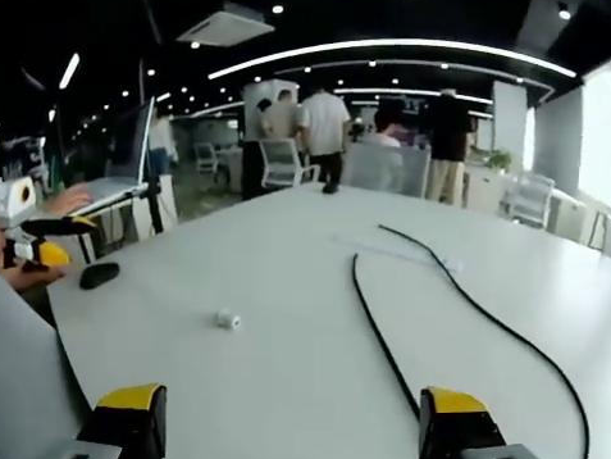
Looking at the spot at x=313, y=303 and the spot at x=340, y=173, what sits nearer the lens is the spot at x=313, y=303.
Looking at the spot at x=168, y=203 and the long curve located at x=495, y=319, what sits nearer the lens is the long curve located at x=495, y=319.
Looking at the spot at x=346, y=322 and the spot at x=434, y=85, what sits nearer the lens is the spot at x=346, y=322.
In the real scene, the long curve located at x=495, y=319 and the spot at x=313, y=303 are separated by 0.300 m, point to point.
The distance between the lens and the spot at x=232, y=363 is 0.281 m.
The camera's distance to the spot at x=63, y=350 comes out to 0.266 m.
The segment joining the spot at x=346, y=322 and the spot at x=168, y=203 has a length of 1.991 m.
